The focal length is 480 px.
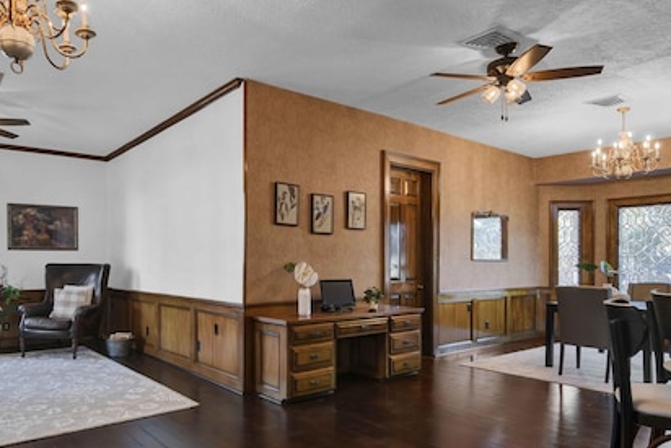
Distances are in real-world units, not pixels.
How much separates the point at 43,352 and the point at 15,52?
16.5 feet

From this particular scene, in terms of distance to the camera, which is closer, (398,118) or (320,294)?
(320,294)

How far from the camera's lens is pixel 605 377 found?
523 cm

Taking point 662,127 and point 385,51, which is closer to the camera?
point 385,51

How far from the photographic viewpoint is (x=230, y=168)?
4667mm

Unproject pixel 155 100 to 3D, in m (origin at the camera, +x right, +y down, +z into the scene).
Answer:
(-1.91, -1.30, 4.98)

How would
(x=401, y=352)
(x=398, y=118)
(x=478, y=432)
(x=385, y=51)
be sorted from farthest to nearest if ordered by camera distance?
1. (x=398, y=118)
2. (x=401, y=352)
3. (x=385, y=51)
4. (x=478, y=432)

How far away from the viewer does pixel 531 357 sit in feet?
20.9

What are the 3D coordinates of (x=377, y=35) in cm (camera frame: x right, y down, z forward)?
(28, -140, 384)

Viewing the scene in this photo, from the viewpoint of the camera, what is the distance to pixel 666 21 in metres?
3.94

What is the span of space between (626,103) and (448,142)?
6.33 feet

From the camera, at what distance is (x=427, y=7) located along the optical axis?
11.4 feet

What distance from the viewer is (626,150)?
255 inches

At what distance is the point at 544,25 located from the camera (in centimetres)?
386

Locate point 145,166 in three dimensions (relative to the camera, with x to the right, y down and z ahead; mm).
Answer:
(-2567, -765, 6246)

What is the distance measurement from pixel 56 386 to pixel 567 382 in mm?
5108

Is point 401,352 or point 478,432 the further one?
point 401,352

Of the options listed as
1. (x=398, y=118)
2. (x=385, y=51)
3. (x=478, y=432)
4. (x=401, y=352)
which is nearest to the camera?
(x=478, y=432)

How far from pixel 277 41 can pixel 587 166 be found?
5896mm

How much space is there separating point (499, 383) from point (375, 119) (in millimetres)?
3173

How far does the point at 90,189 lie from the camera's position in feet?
23.7

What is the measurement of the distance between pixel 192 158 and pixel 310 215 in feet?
4.89

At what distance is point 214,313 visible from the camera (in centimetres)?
473
